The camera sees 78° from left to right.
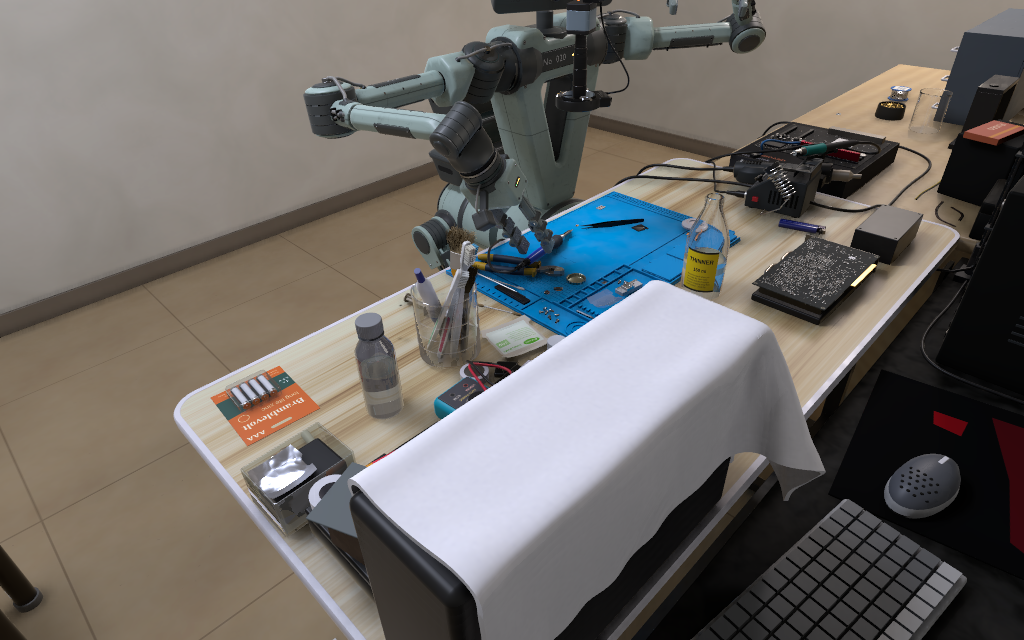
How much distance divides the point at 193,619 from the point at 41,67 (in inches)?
73.03

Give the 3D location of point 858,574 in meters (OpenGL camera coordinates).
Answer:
(0.336, -0.247, -0.610)

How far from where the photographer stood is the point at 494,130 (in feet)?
5.506

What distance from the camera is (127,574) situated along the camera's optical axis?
1452 mm

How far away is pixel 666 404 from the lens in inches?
17.58

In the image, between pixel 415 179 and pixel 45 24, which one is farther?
pixel 415 179

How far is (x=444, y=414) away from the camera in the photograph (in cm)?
72.6

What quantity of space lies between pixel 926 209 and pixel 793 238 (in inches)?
13.64

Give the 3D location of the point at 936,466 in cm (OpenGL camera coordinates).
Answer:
(46.5, -16.1, -68.9)

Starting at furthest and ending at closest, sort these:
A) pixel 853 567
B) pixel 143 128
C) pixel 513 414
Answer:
pixel 143 128 > pixel 853 567 > pixel 513 414

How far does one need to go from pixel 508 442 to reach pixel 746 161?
1.076 metres

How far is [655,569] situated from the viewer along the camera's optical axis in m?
0.571

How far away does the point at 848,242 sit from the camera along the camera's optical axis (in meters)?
1.091

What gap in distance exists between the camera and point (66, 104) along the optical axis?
2.156 meters

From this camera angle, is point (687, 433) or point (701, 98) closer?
point (687, 433)

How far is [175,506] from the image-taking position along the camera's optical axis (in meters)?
1.610

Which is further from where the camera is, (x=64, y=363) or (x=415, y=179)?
(x=415, y=179)

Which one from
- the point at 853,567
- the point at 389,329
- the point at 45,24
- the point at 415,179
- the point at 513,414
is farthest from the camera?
the point at 415,179

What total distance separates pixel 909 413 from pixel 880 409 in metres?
0.034

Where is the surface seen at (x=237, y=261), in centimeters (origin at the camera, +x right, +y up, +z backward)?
(-117.4, 25.0, -268.8)

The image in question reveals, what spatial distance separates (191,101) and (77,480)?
1.476m

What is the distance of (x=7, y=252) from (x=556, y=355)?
2492 mm

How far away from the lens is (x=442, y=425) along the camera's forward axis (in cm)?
43.2
